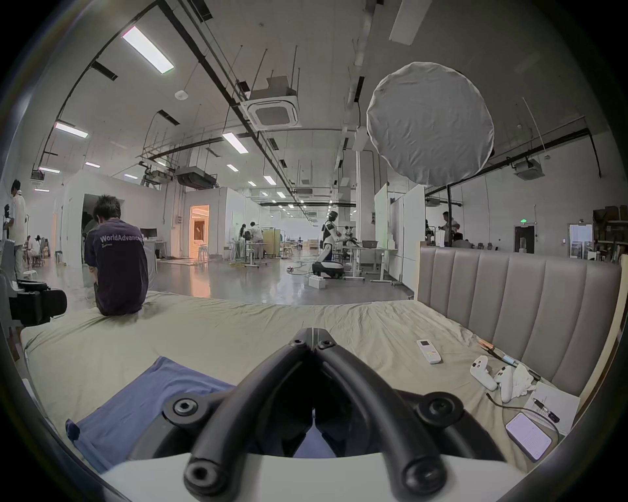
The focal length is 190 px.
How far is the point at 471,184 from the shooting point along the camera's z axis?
5722mm

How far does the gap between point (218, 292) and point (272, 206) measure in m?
5.226

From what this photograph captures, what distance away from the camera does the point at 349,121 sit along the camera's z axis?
4.302 metres

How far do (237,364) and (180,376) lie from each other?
183 mm

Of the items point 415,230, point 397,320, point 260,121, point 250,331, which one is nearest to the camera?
point 250,331

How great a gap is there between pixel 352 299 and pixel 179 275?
164.41 inches

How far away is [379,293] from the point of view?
2.974m

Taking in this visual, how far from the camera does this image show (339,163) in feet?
22.815

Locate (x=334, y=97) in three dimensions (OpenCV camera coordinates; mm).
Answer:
(580, -4438, 4136)

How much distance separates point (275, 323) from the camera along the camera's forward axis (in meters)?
0.796

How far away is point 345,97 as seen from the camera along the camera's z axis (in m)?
4.093

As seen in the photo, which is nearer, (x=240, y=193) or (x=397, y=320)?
(x=397, y=320)

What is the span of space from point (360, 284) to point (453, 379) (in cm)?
333.3

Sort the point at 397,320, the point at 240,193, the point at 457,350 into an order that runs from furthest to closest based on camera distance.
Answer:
1. the point at 240,193
2. the point at 397,320
3. the point at 457,350

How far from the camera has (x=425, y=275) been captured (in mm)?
970

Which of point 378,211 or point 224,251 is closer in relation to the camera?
point 378,211

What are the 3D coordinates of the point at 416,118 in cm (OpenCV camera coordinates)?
(61.7, -80.4, 82.5)

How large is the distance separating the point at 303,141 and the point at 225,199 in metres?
3.846

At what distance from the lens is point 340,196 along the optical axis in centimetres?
734.5

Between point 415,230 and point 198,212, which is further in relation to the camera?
point 198,212

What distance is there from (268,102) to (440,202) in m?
8.829

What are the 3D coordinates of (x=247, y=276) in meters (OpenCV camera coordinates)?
(-1.590, 0.596, 4.237)

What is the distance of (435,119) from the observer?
2.465 feet
